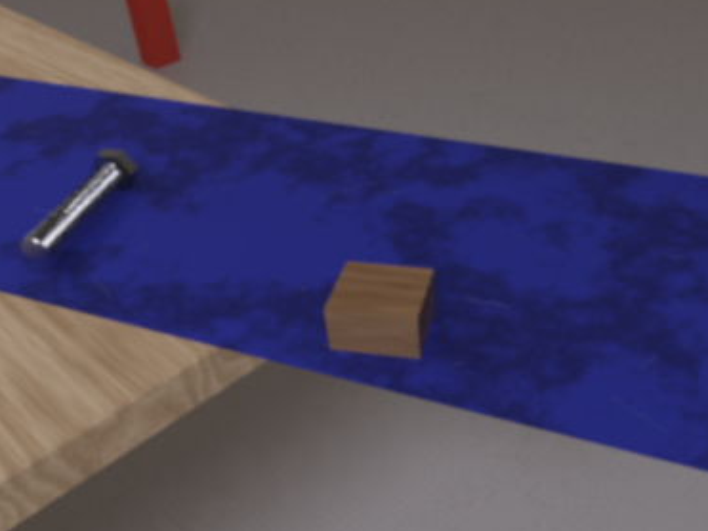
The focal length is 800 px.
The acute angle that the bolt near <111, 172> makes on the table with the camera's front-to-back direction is 19°.
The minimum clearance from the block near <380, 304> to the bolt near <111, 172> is 0.179 m.
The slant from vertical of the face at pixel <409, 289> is 90°.
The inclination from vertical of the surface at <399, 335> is 0°.
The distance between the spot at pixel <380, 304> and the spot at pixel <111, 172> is 0.238 m.
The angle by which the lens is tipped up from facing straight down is 55°.
